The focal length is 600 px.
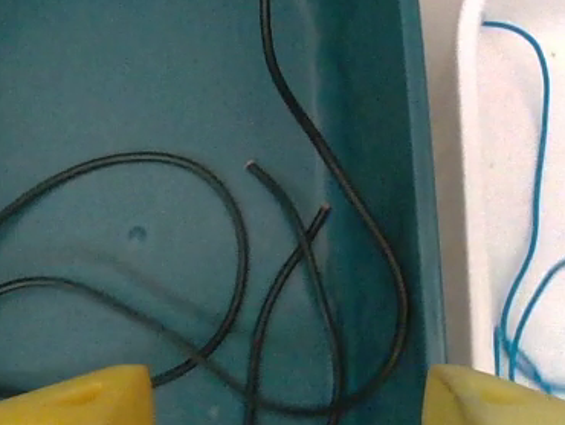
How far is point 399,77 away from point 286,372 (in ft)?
0.34

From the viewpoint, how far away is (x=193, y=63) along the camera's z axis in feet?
0.69

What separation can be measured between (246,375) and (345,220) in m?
0.06

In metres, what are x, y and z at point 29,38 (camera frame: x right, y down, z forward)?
(-0.089, -0.061, 0.206)

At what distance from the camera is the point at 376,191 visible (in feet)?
0.59

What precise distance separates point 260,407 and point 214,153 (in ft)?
0.28

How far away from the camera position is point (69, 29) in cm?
20.8

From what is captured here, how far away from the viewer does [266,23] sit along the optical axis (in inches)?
8.10

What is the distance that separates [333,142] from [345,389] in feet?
0.27

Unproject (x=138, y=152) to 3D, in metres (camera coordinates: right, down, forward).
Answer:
(-0.049, -0.021, 0.205)

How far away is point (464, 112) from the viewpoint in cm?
15.3

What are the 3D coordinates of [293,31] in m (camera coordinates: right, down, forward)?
(0.004, -0.066, 0.215)

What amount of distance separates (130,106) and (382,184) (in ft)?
0.31

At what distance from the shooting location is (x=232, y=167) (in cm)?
20.9

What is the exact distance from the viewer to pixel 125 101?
20.8 cm

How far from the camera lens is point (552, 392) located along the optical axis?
20.9 centimetres

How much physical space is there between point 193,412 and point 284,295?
1.88 inches

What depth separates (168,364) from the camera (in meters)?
0.20
